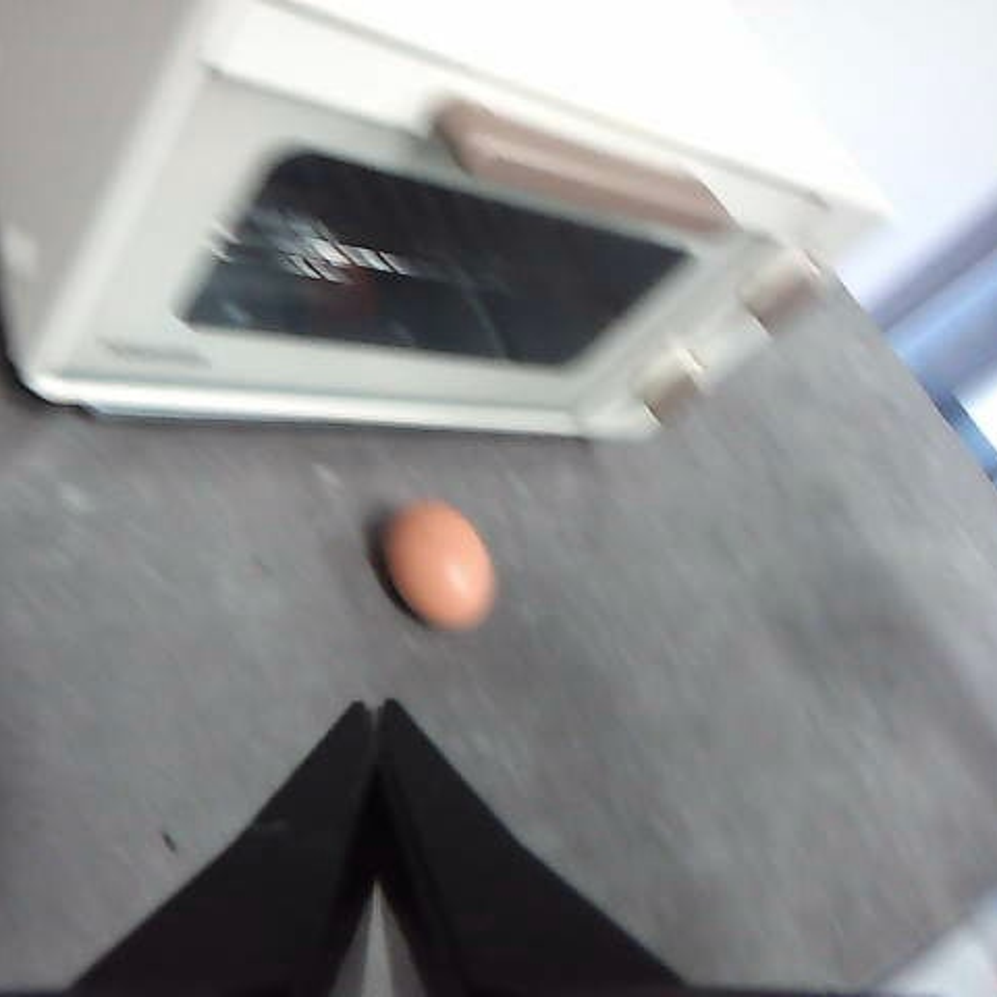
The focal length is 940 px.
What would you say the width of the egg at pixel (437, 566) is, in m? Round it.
Something like 0.05 meters.
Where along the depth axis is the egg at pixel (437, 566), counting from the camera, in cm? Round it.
Somewhere near 41 centimeters.
